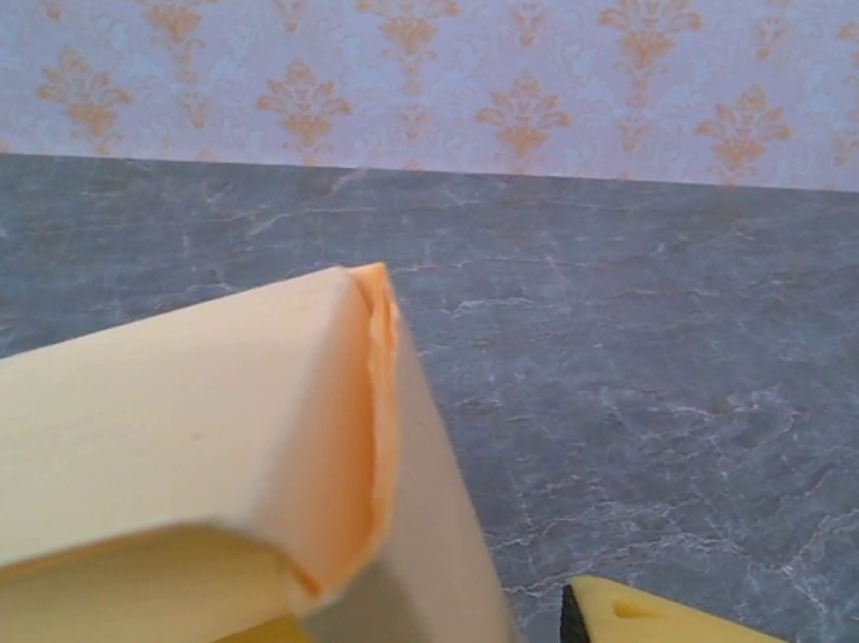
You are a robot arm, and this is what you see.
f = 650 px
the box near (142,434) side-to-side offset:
Left by 3 cm
